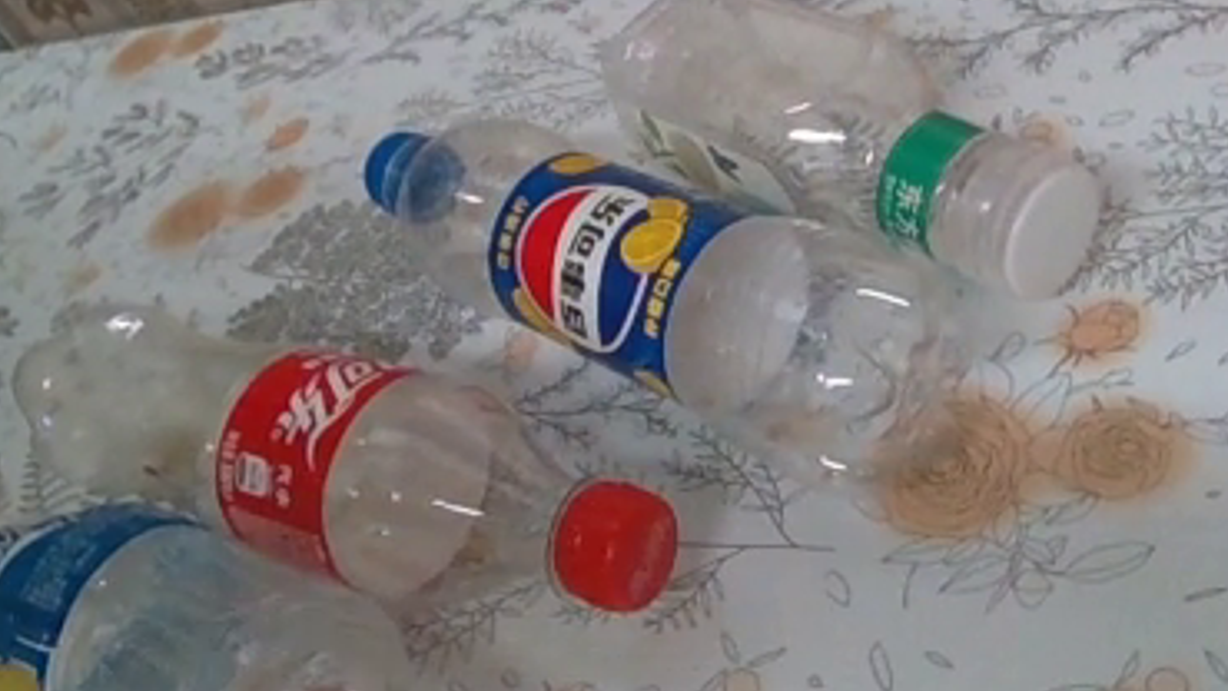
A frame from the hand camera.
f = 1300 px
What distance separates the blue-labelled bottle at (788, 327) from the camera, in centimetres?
31.3 centimetres
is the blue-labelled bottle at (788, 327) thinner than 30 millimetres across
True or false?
false
